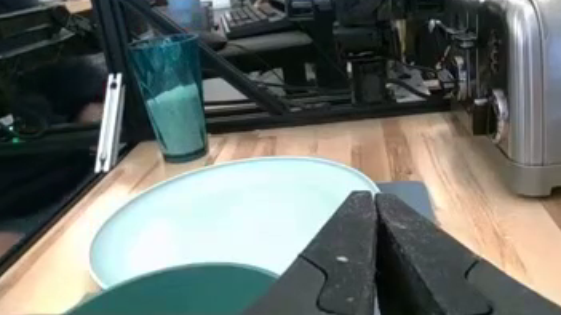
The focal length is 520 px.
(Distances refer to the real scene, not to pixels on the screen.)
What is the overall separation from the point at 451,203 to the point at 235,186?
0.23 metres

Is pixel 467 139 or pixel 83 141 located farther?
pixel 83 141

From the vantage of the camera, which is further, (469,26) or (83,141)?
(83,141)

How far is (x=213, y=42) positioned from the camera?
1166 mm

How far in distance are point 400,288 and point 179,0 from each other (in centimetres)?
136.0

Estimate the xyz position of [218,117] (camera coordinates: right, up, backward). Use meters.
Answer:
(-0.096, 0.064, -0.835)

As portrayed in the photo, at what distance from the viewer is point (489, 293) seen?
6.4 centimetres

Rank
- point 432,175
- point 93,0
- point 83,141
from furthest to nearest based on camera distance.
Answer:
point 83,141 > point 93,0 > point 432,175

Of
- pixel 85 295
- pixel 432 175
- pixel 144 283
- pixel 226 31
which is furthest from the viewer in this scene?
pixel 226 31

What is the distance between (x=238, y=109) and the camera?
837mm

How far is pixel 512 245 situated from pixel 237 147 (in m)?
0.42

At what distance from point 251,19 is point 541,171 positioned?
99.0 centimetres

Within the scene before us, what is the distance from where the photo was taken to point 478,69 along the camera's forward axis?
0.56m

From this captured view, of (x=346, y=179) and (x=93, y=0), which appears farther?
(x=93, y=0)

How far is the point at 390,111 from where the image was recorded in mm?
769

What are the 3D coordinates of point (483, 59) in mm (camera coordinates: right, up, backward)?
(218, 104, -534)

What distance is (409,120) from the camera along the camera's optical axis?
74.2cm

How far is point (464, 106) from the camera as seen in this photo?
2.157 ft

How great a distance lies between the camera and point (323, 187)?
55.4 centimetres

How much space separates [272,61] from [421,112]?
1.664 feet

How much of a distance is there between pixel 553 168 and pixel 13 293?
49.2 cm

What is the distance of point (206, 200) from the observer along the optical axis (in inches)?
22.00

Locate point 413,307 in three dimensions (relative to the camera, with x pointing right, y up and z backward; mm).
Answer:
(19, -21, -74)
